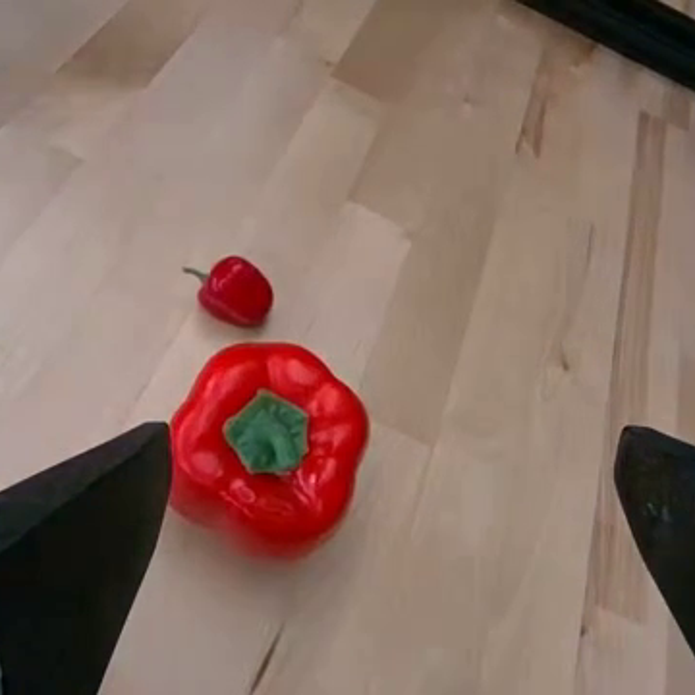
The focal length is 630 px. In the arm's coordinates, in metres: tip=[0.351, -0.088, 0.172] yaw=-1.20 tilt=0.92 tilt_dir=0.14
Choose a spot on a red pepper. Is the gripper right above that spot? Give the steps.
Red pepper: pixel (269, 421)
Going straight down, the gripper lands at: (224, 613)
Offset right in the image ≈ -0.001 m
Offset up in the image ≈ 0.051 m
Image right, in the arm's axes = (cos(yaw), sin(yaw)) = (cos(-1.20), sin(-1.20)) = (0.362, -0.932)
Image up, in the arm's axes = (-sin(yaw), cos(yaw)) = (0.932, 0.362)
Move = offset right × image right + offset up × image up = -0.001 × (0.362, -0.932) + 0.051 × (0.932, 0.362) = (0.047, 0.019) m
Goal = tip + move = (0.351, -0.088) + (0.047, 0.019) = (0.398, -0.069) m
Length of the move = √(0.047² + 0.019²) = 0.051 m
Lined up (within 0.02 m)? 0.051 ≥ 0.02, so no
